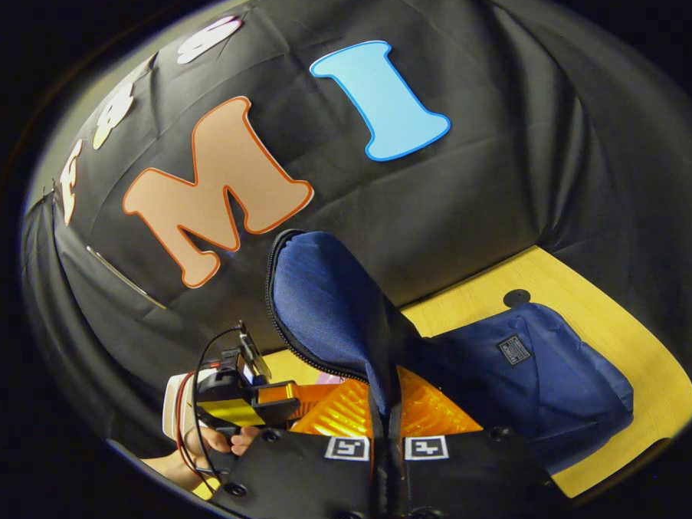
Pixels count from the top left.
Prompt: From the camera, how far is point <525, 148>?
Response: 32.9 cm or so.

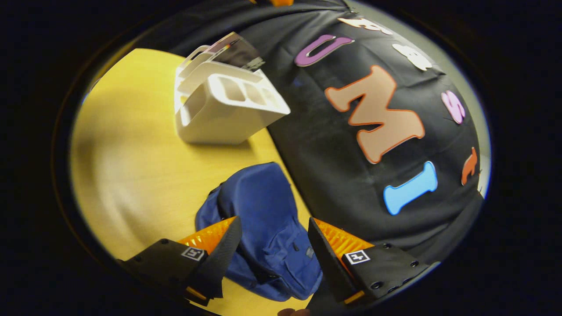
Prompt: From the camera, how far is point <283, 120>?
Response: 57.0 cm or so.

